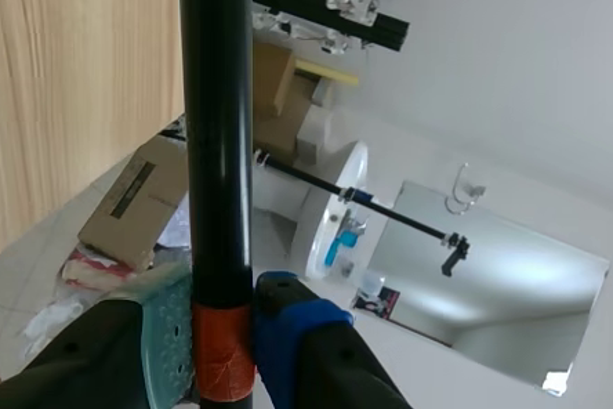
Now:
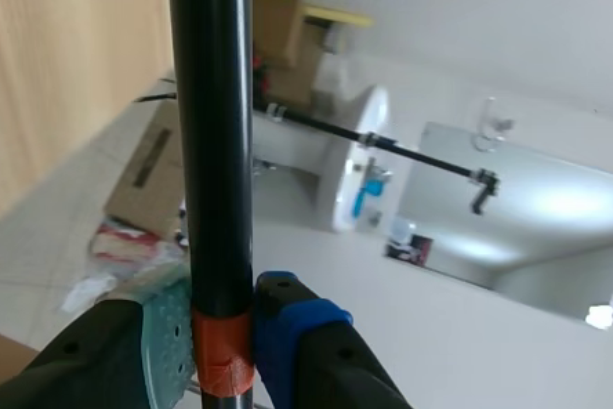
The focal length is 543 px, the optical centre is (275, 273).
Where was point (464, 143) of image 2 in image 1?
[437, 204]
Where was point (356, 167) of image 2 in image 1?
[333, 218]
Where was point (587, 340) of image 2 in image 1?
[542, 406]
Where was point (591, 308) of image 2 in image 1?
[549, 374]
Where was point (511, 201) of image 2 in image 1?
[477, 264]
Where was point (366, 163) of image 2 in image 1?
[342, 215]
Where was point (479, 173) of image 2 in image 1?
[452, 237]
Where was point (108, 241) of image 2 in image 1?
[79, 268]
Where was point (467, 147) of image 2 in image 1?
[440, 208]
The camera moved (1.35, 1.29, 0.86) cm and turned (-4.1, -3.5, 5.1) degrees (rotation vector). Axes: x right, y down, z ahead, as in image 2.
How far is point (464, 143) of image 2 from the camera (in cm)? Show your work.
Match in image 1: (437, 204)
Lens distortion: small
Without the rotation = (437, 204) rotated by (4.1, 3.5, -5.1) degrees = (467, 146)
Shift in x = 467 - 464 = 3 px, too small to triangulate
Depth ≈ 226.2 cm
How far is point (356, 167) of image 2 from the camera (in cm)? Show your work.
Match in image 1: (333, 218)
Lens distortion: small
Without the rotation = (333, 218) rotated by (4.1, 3.5, -5.1) degrees = (361, 171)
Shift in x = 361 - 356 = 5 px, too small to triangulate
Depth ≈ 206.7 cm
